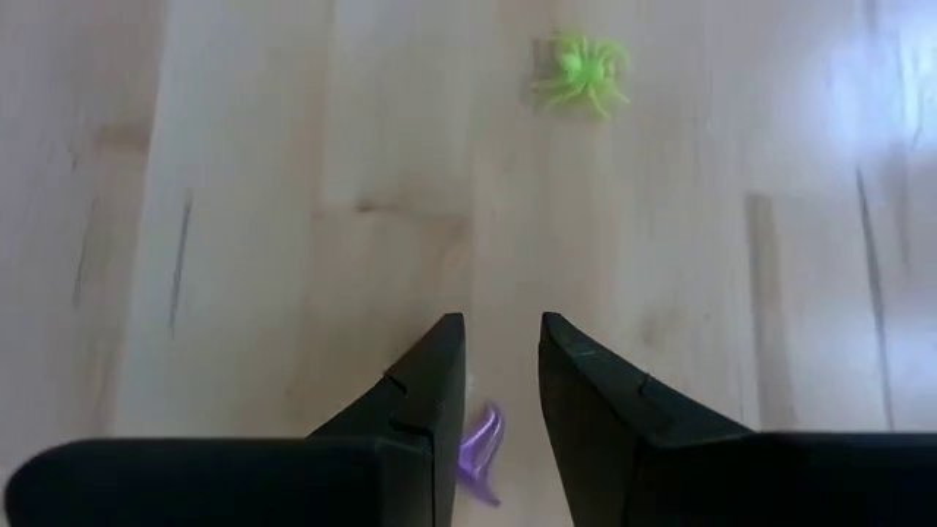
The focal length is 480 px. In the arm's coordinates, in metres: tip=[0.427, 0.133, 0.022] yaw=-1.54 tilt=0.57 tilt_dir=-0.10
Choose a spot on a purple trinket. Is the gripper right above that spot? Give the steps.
Purple trinket: pixel (479, 444)
Where the gripper would land: (496, 345)
Gap right in the image ≈ -0.005 m
Gap up in the image ≈ -0.026 m
Image right, in the arm's axes = (cos(yaw), sin(yaw)) = (cos(-1.54), sin(-1.54)) = (0.031, -1.000)
Image up, in the arm's axes = (-sin(yaw), cos(yaw)) = (1.000, 0.031)
Move = gap right × image right + gap up × image up = -0.005 × (0.031, -1.000) + (-0.026) × (1.000, 0.031) = (-0.026, 0.004) m
New position = tip + move = (0.427, 0.133) + (-0.026, 0.004) = (0.401, 0.137) m
Distance to move = √((-0.026)² + 0.004²) = 0.026 m
Lined up (within 0.02 m)? 0.026 ≥ 0.02, so no
